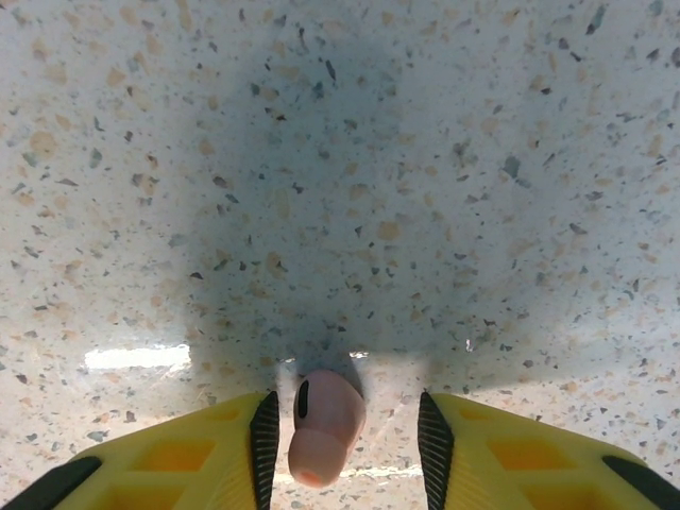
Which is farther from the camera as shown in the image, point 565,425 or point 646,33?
point 565,425

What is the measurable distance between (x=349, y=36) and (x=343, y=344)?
6.2 cm

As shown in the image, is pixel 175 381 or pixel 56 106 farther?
pixel 175 381

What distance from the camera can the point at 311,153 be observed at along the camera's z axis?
0.078 meters

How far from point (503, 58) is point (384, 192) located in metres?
0.032

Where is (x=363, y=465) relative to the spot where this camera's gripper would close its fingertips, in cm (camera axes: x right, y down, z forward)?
(0.4, 1.8, 1.3)

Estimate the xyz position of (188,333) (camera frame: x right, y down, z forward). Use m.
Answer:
(-0.033, 0.016, 0.090)

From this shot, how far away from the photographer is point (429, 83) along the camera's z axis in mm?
75

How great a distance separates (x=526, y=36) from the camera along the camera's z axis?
0.074 meters

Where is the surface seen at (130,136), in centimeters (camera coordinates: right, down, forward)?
(-3.9, -2.2, 7.5)

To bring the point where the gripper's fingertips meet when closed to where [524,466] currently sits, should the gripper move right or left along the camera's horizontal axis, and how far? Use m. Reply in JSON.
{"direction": "right", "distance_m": 0.029}

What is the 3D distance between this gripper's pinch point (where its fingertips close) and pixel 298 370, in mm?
15

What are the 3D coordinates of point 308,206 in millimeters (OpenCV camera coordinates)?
(-6, -10, 82)

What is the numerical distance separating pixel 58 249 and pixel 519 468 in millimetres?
94

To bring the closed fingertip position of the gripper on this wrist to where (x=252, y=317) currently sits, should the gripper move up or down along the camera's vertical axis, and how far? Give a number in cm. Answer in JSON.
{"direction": "up", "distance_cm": 2.2}

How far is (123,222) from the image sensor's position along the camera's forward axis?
8.1 cm

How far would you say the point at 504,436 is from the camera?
0.227ft

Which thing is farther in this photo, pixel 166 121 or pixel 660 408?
pixel 660 408

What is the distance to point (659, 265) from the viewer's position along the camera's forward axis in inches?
3.60

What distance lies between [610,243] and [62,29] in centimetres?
11.2

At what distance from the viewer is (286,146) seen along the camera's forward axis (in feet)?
0.255

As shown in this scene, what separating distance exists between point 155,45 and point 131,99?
0.010m

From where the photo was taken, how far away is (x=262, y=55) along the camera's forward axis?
0.236ft

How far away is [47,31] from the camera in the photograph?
6.9cm

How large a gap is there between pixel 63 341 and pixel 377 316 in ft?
0.223
